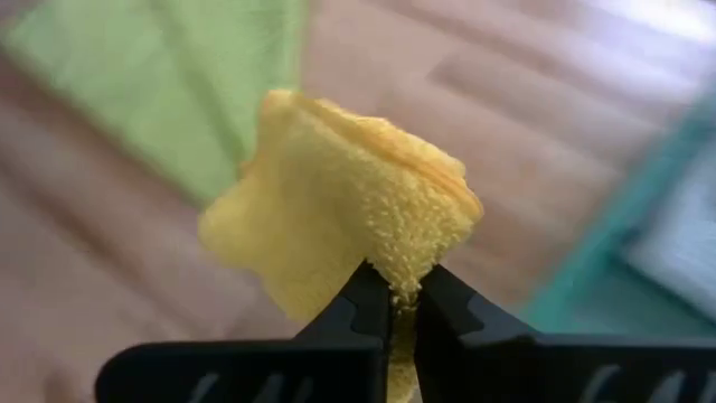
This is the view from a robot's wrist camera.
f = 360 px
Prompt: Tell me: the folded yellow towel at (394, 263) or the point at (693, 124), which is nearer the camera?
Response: the folded yellow towel at (394, 263)

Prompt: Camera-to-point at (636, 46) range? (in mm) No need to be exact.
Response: 266 millimeters

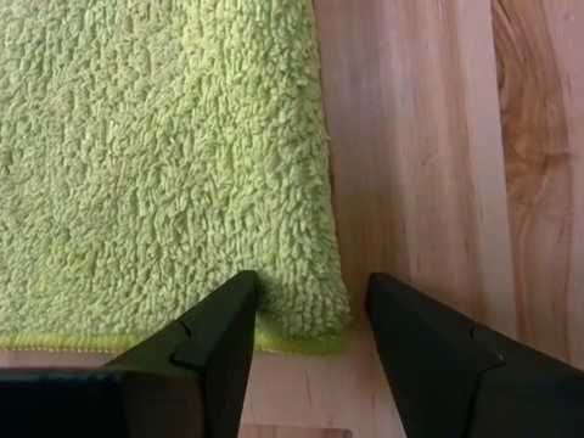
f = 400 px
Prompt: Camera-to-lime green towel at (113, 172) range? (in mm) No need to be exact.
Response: 121 millimeters

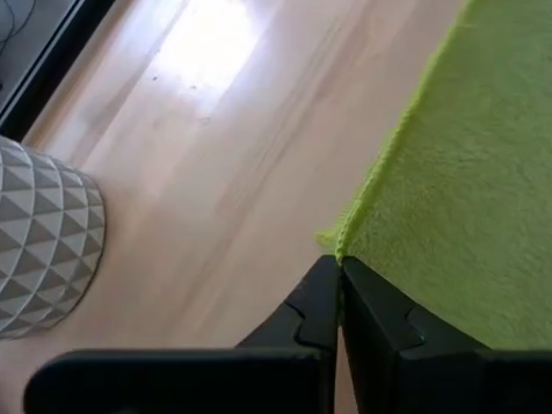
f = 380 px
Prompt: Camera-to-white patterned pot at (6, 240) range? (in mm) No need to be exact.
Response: 212 millimeters

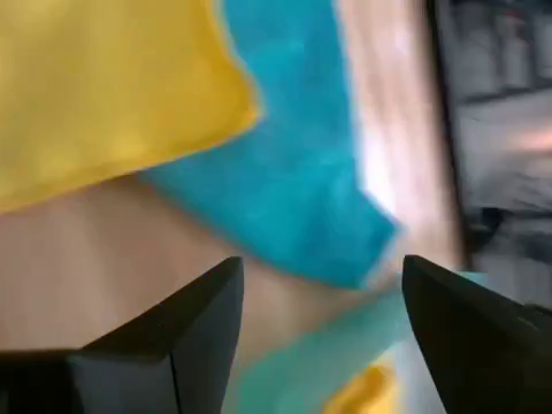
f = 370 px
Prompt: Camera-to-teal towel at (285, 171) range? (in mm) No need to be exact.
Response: 225 millimeters

